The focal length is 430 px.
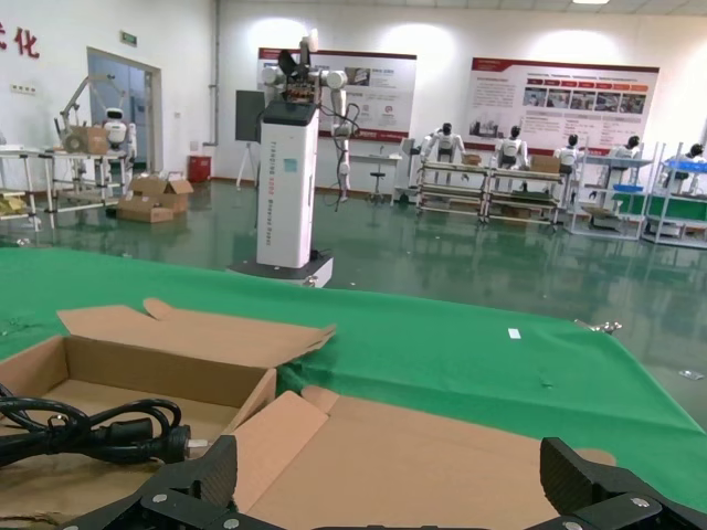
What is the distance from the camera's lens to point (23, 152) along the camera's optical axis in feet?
12.65

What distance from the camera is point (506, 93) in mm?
6001

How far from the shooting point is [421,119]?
6274 mm

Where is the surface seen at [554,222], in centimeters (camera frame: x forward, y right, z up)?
(582.0, 267.5, 60.9)

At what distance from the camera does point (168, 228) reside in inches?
175.00

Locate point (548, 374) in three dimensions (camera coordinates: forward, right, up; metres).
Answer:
(0.579, 0.259, -0.144)

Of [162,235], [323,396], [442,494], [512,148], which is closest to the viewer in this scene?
[442,494]

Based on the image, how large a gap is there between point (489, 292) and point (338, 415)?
121.23 inches

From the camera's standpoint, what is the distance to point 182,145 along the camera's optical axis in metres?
6.48

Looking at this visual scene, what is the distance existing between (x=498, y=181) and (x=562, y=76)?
1.66m

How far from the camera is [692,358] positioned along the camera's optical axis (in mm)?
2516

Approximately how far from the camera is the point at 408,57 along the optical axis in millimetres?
6060

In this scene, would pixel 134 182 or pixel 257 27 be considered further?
pixel 257 27

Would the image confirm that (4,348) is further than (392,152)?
No

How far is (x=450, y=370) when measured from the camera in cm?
57.4

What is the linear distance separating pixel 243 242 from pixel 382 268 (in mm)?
1417

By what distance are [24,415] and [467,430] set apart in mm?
414

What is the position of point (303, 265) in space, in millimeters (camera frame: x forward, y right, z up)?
(2706, -328, 12)

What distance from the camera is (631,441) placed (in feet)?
1.50

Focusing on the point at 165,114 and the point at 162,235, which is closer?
the point at 162,235

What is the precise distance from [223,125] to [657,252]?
620.9 centimetres

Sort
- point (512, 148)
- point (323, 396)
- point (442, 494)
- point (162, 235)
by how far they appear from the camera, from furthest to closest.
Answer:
point (512, 148) → point (162, 235) → point (323, 396) → point (442, 494)

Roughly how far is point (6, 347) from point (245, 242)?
3.70 meters
